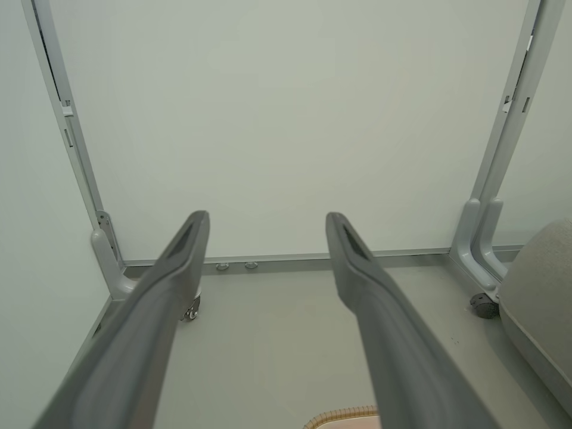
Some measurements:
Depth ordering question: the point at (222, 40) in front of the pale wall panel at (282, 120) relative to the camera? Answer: Yes
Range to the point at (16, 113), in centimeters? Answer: 35.8 centimeters
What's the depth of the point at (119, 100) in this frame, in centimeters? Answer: 54.7 centimeters
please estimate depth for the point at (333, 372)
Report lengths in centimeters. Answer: 59.5 centimeters
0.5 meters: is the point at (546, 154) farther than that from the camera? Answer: Yes
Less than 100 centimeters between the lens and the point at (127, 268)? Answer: Yes
